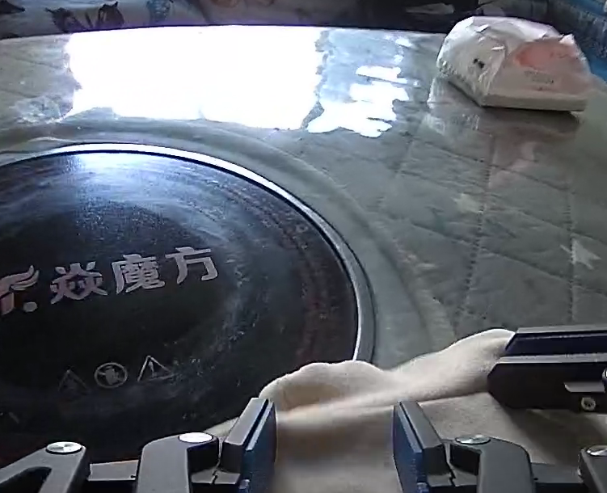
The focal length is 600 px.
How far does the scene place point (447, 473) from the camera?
10.7 centimetres

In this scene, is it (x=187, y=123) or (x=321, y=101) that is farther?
(x=321, y=101)

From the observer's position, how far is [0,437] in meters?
0.176

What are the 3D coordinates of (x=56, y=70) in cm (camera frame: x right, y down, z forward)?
(-19.1, -13.5, 42.1)

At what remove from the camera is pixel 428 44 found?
608mm

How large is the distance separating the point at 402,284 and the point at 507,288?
5.5cm

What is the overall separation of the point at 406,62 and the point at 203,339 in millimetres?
401

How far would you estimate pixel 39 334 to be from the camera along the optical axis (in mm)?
216

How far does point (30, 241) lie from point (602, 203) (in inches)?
13.75

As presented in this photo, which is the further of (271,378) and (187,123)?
(187,123)

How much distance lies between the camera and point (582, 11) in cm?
215.8

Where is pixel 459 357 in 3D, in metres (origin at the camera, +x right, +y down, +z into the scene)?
(0.056, 0.040, 0.207)

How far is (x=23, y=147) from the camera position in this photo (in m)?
0.324

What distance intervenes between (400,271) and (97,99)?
24.4 cm

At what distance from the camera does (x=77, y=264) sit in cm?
25.2

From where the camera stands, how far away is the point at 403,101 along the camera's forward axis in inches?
17.98

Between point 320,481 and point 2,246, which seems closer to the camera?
point 320,481
